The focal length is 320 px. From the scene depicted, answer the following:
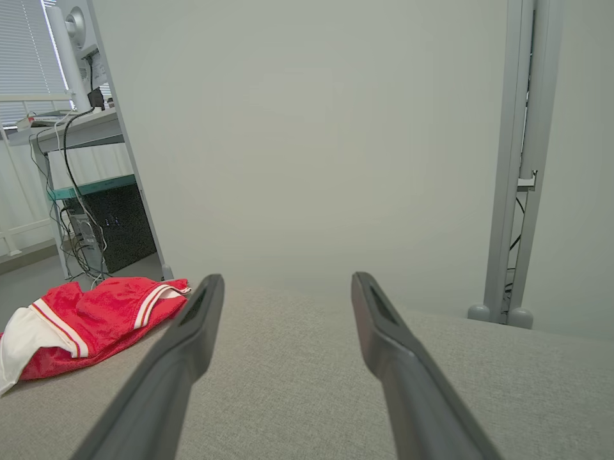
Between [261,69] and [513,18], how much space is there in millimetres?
456

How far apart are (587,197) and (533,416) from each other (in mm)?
439

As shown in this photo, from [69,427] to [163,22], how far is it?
87.4 centimetres

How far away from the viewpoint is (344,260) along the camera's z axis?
0.76 meters

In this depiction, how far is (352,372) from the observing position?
307mm

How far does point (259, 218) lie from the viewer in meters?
0.83

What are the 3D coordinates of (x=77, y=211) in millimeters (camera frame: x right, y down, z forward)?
(-1158, -95, 1511)

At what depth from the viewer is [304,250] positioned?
79.8cm

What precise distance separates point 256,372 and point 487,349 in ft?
0.80

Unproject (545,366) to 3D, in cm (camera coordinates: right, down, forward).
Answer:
(22.8, 13.0, 30.1)

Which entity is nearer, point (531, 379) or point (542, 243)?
point (531, 379)

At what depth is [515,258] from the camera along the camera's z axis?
0.60 metres

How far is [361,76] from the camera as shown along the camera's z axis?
622mm

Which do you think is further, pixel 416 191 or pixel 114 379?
pixel 416 191

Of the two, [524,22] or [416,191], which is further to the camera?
[416,191]

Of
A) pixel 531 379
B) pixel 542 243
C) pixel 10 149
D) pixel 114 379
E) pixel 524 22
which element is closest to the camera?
pixel 531 379

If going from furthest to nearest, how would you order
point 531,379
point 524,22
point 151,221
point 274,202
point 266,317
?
point 151,221
point 274,202
point 524,22
point 266,317
point 531,379

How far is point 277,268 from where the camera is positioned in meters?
0.86

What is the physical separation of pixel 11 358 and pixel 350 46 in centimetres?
70.9

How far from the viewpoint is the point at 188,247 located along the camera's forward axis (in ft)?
3.29

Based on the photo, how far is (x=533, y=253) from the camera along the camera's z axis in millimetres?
587

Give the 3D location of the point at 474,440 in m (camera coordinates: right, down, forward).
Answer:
(0.030, 0.037, 0.054)

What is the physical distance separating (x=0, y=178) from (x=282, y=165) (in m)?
2.10
